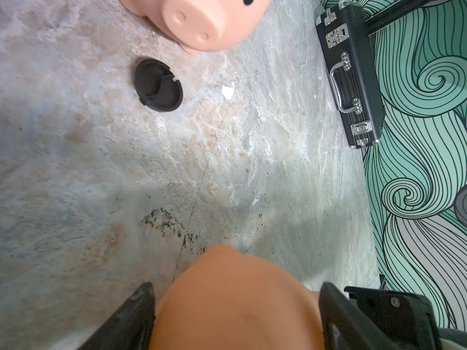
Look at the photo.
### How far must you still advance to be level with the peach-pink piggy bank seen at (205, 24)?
roughly 8 cm

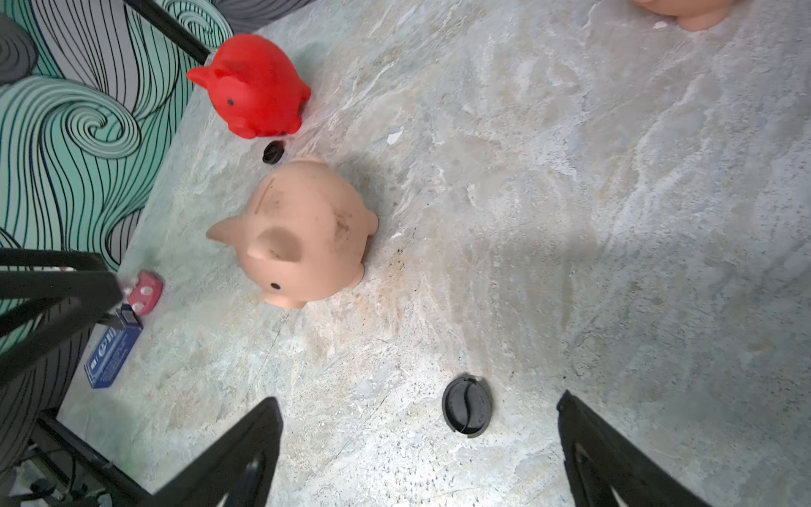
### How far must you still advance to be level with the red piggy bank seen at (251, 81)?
roughly 31 cm

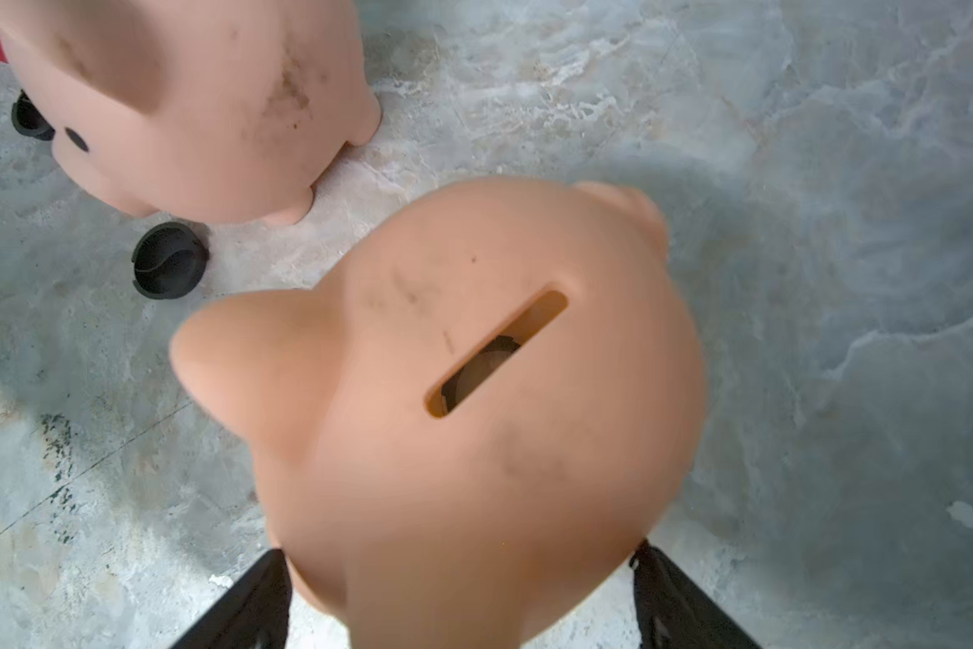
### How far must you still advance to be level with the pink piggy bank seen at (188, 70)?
roughly 7 cm

